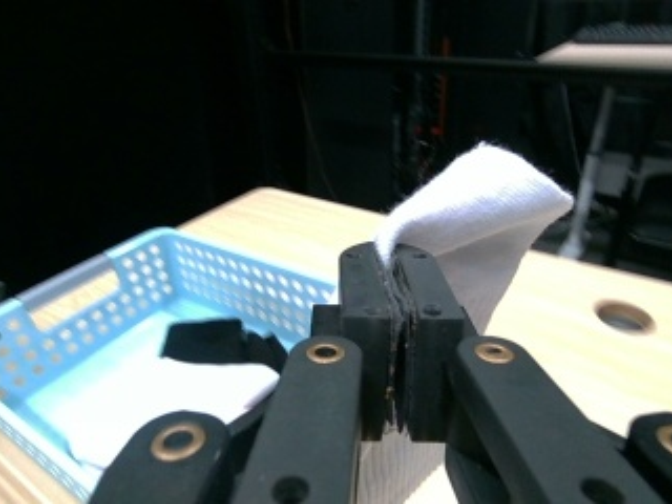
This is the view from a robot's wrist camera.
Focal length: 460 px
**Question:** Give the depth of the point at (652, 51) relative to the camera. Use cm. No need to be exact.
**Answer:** 111

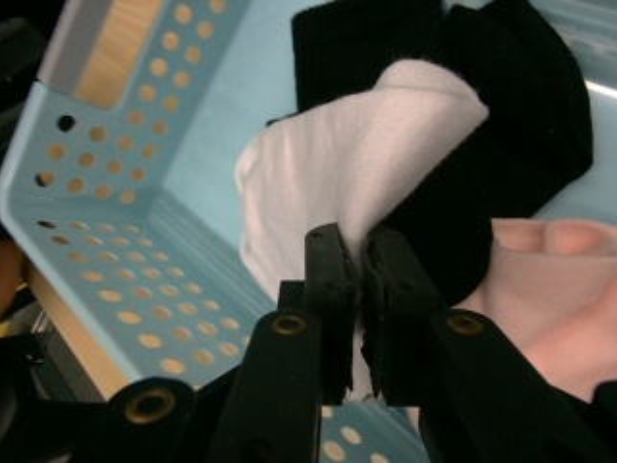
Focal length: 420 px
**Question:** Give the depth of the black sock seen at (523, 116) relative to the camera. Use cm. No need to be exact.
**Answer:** 14

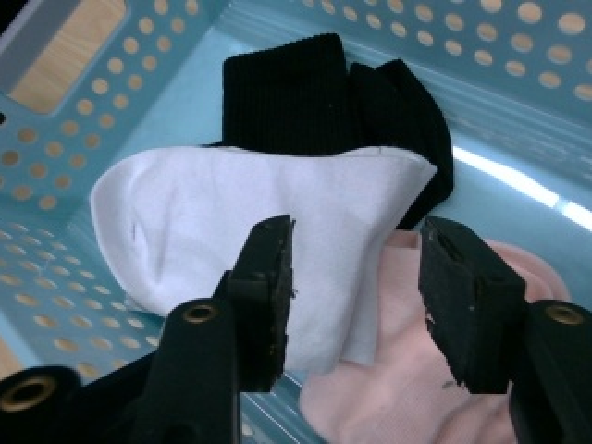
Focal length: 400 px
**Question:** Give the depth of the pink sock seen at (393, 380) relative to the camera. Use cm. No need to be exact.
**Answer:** 16

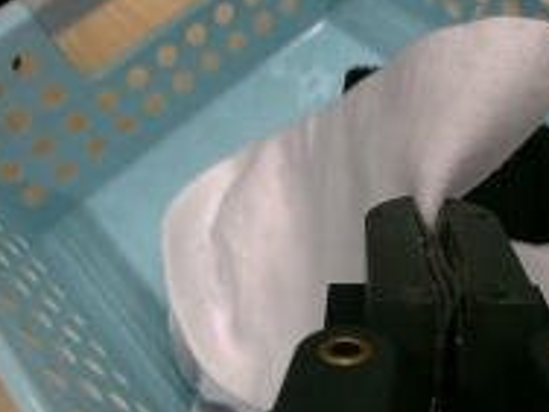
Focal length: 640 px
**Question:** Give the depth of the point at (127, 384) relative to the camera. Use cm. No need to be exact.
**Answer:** 22

